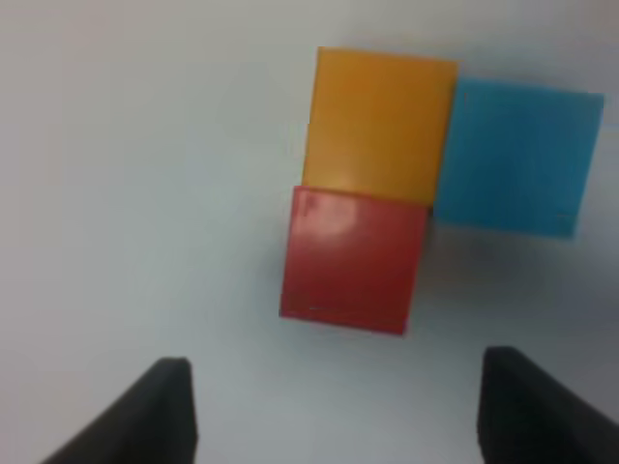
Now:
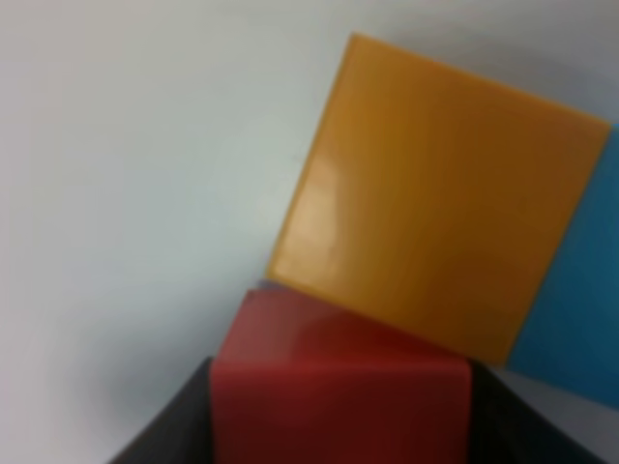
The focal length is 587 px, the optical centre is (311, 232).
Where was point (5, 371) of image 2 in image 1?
[98, 239]
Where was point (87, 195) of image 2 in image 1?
[146, 115]
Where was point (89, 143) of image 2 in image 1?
[145, 80]
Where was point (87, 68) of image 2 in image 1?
[141, 31]
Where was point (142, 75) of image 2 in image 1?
[177, 33]
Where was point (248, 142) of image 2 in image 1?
[247, 70]
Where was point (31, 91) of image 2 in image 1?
[106, 50]
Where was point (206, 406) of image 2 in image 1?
moved
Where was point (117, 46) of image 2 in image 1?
[160, 16]
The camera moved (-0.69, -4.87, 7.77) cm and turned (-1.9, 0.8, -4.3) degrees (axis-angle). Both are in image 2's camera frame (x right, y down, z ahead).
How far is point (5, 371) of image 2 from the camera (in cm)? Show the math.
Match in image 1: (98, 239)
Lens distortion: small
Without the rotation = (98, 239) rotated by (1.9, -0.8, 4.3) degrees = (89, 203)
Parallax in y = 203 - 371 = -168 px
Pixels from centre = 203 - 232 = -29 px
Depth = (focal length * move down - pixels from centre * move ahead) / parallax = (587 * (-4.87) - (-29) * 7.77) / (-168) = (-2858.69 - (-225.33)) / (-168) = -2633.36 / (-168) = 15.7 cm
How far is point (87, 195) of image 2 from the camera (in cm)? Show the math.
Match in image 1: (146, 115)
Lens distortion: small
Without the rotation = (146, 115) rotated by (1.9, -0.8, 4.3) degrees = (146, 82)
Parallax in y = 82 - 195 = -113 px
Pixels from centre = 82 - 232 = -150 px
Depth = (focal length * move down - pixels from centre * move ahead) / parallax = (587 * (-4.87) - (-150) * 7.77) / (-113) = (-2858.69 - (-1165.5)) / (-113) = -1693.19 / (-113) = 15.0 cm
